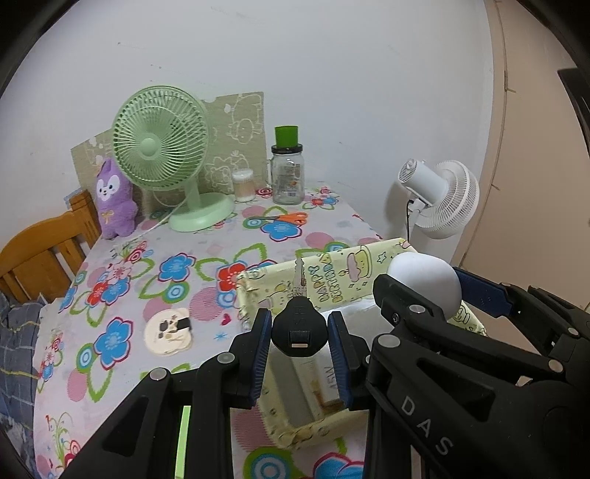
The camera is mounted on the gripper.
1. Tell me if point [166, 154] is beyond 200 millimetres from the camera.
yes
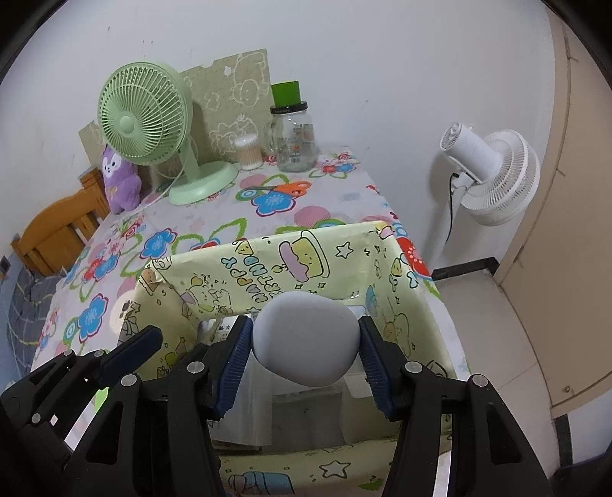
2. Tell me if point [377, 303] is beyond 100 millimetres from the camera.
yes
